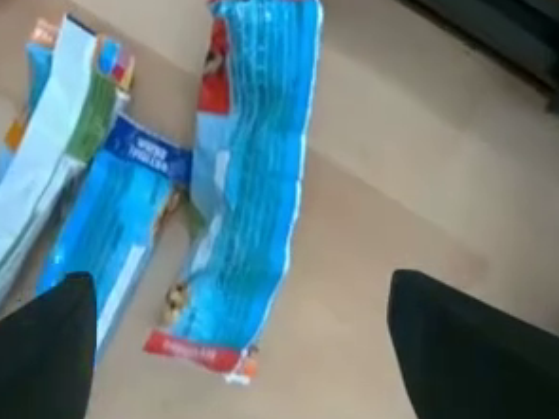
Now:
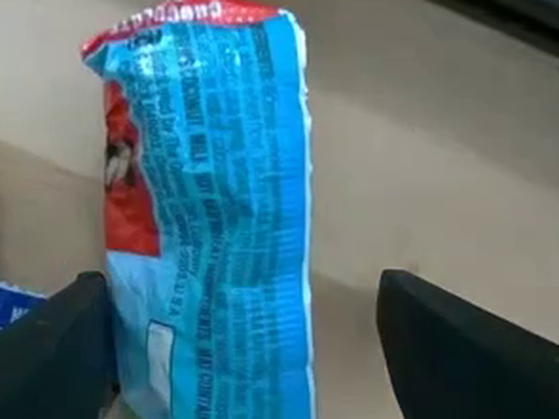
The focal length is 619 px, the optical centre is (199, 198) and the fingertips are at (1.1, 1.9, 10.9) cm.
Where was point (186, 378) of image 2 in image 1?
[234, 175]
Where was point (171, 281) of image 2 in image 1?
[233, 127]
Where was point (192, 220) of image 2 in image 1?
[250, 95]
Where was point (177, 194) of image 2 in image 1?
[245, 80]
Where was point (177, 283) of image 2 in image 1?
[236, 127]
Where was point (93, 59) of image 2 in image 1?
[213, 6]
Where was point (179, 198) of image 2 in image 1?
[245, 82]
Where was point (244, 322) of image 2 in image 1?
[269, 148]
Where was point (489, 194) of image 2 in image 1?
[412, 115]
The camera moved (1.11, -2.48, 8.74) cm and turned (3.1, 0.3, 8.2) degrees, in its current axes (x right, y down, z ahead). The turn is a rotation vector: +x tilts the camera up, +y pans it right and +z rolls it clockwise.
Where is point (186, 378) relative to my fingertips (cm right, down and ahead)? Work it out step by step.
Same point in image 1: (234, 175)
Lens distortion: small
Without the rotation = (234, 175) rotated by (-3.1, -0.3, -8.2) degrees = (229, 204)
Shift in y = 204 - 378 = -174 px
Pixels from centre = 204 - 198 = 6 px
Depth = (focal length * move down - pixels from centre * move ahead) / shift = (619 * (-2.48) - 6 * 8.74) / (-174) = (-1535.12 - 52.44) / (-174) = -1587.56 / (-174) = 9.1 cm
Right of the camera = (x - centre x) * depth / focal length = (186 - 199) * 9.1 / 619 = -0.2 cm
Down from the camera = (y - centre y) * depth / focal length = (378 - 198) * 9.1 / 619 = 2.6 cm
From the fingertips = (right, down, depth) - fingertips = (-0.2, 2.6, 9.1) - (1.1, 1.9, 10.9) = (-1.3, 0.7, -1.8) cm
Would closing now pinch that exact spot? yes
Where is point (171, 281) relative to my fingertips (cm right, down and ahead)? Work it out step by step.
Same point in image 1: (233, 127)
Lens distortion: small
Without the rotation = (233, 127) rotated by (-3.1, -0.3, -8.2) degrees = (222, 157)
Shift in y = 157 - 281 = -124 px
Pixels from centre = 157 - 198 = -41 px
Depth = (focal length * move down - pixels from centre * move ahead) / shift = (619 * (-2.48) - (-41) * 8.74) / (-124) = (-1535.12 - (-358.34)) / (-124) = -1176.78 / (-124) = 9.5 cm
Right of the camera = (x - centre x) * depth / focal length = (171 - 199) * 9.5 / 619 = -0.4 cm
Down from the camera = (y - centre y) * depth / focal length = (281 - 198) * 9.5 / 619 = 1.3 cm
From the fingertips = (right, down, depth) - fingertips = (-0.4, 1.3, 9.5) - (1.1, 1.9, 10.9) = (-1.5, -0.6, -1.4) cm
Would closing now pinch that exact spot? maybe
